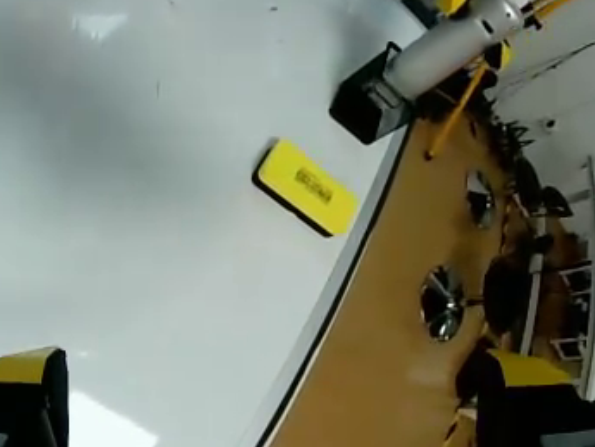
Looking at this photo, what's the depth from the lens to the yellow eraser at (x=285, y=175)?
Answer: Roughly 35.5 cm
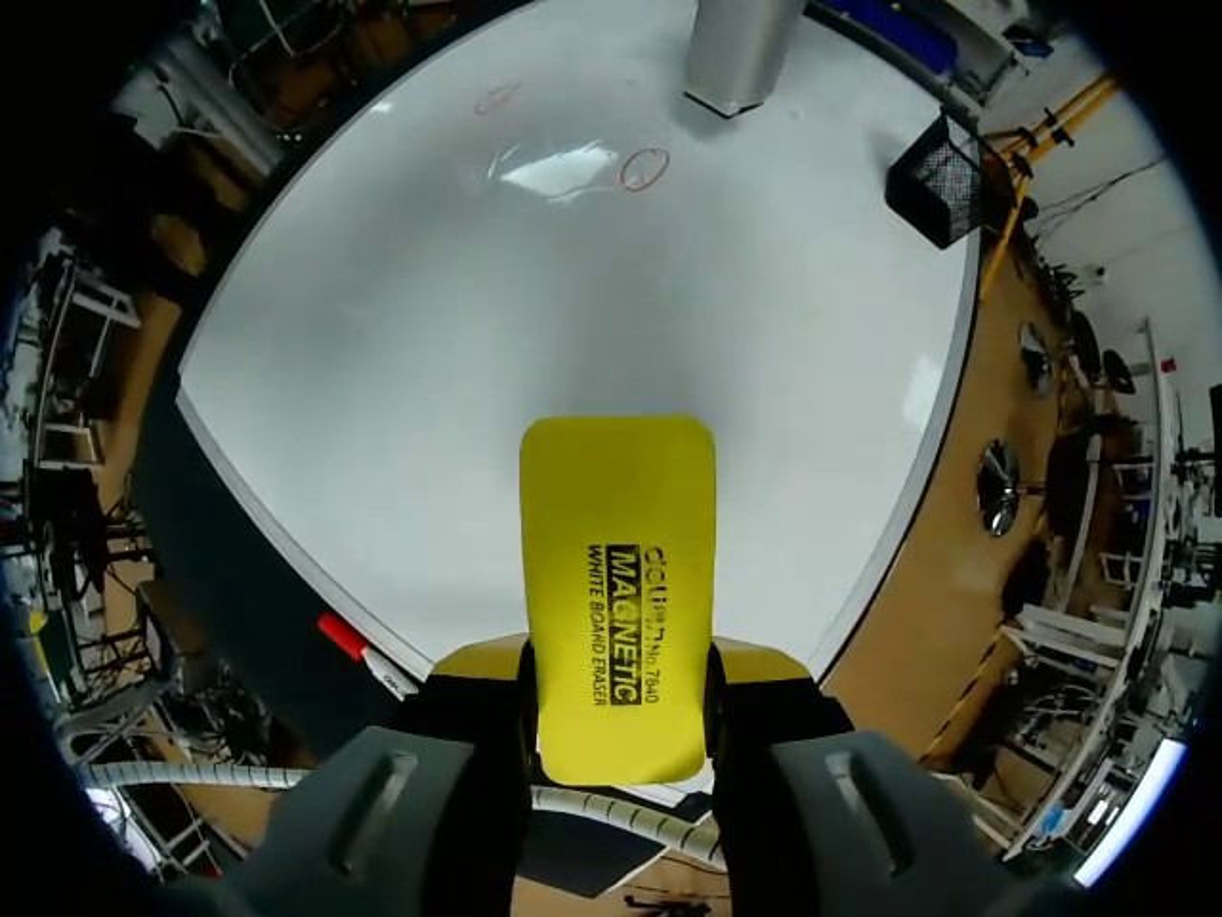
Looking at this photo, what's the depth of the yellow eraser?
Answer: Roughly 9.3 cm
